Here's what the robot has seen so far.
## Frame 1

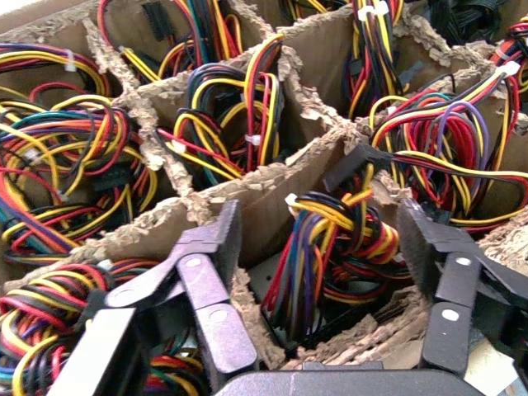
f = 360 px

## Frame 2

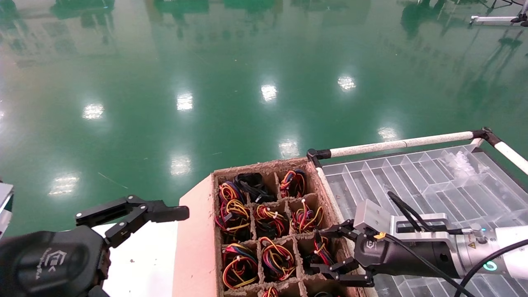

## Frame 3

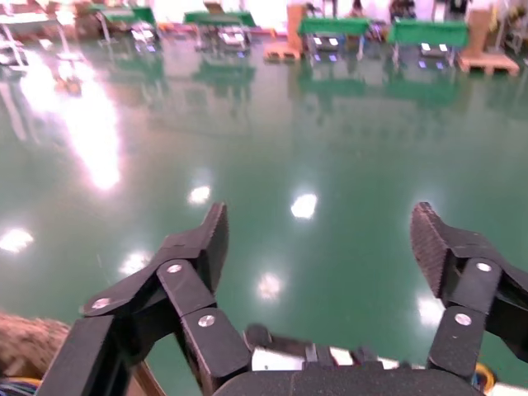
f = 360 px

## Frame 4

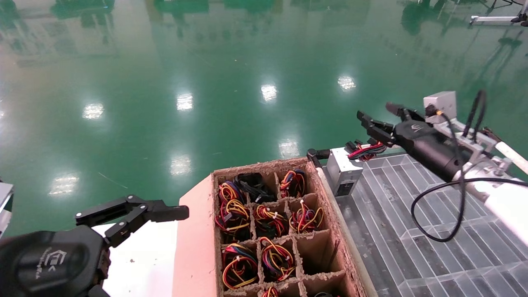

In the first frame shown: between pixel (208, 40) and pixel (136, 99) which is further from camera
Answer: Pixel (208, 40)
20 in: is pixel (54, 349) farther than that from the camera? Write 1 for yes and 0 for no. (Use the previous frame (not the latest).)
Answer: 0
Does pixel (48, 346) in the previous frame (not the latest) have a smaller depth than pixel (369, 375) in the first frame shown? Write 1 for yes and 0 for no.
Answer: 0
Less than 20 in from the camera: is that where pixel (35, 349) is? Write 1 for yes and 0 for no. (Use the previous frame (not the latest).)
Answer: 1
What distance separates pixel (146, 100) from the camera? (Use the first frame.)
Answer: 9.6 in
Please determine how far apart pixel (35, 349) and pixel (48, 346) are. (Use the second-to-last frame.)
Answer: 0.5 in
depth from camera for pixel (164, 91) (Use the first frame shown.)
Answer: 9.8 in
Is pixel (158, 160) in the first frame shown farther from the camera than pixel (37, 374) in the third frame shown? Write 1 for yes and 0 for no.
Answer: 0
